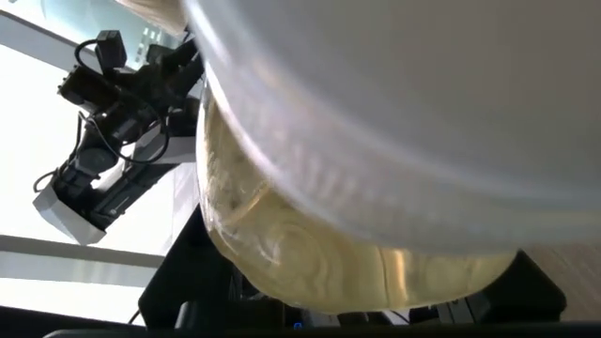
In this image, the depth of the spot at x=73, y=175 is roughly 21.2 inches.
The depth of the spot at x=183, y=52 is 20.2 inches.
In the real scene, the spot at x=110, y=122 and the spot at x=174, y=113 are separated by 3.9 inches, point to point.
